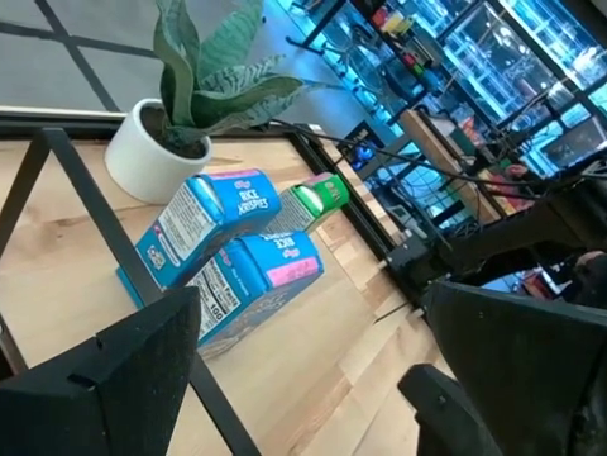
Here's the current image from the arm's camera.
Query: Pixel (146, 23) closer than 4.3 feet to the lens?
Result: no
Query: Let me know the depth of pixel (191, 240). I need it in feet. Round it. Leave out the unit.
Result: 1
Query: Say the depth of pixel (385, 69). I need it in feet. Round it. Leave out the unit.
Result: 14
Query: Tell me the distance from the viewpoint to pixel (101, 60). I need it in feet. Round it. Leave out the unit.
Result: 7
